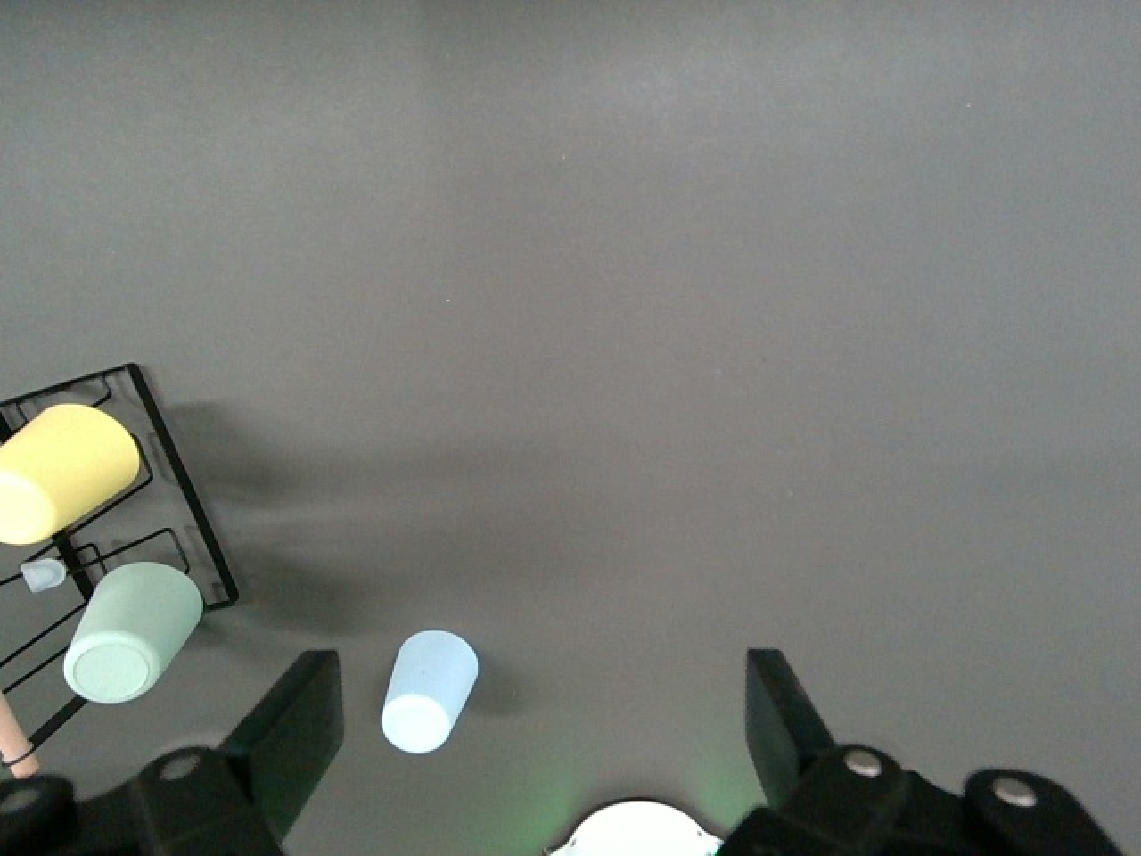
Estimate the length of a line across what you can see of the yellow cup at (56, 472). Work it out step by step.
True span ≈ 7.2 cm
Edges: (27, 427), (83, 514)
Span in the image = √((83 - 27)² + (514 - 427)²) = 103 px
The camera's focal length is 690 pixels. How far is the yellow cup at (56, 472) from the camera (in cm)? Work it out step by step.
Depth = focal length · true span / span in the image = 690 · 7.2 / 103 = 48.2 cm
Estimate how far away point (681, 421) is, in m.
0.571
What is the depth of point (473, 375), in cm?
56.3
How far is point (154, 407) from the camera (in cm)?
57.6
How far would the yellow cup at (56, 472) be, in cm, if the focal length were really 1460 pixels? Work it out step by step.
Depth = focal length · true span / span in the image = 1460 · 7.2 / 103 = 102.1 cm
